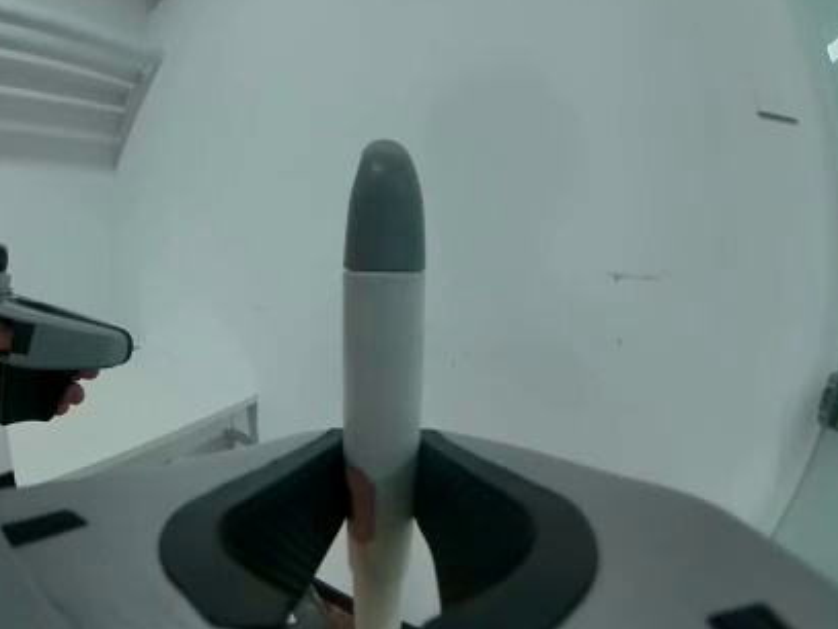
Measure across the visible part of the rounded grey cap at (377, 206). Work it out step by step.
Real size ≈ 2.0 cm
Endpoints: (350, 206), (422, 206)
Apparent size = 422 - 350 = 72 px
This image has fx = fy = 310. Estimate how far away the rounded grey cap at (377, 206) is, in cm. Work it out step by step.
Distance from the camera = focal length · real size / apparent size = 310 · 2.0 / 72 = 8.6 cm
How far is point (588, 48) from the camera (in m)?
0.389
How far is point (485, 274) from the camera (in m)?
0.505
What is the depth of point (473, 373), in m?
0.523
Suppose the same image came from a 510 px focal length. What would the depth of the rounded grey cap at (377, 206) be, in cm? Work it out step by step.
Distance from the camera = focal length · real size / apparent size = 510 · 2.0 / 72 = 14.2 cm
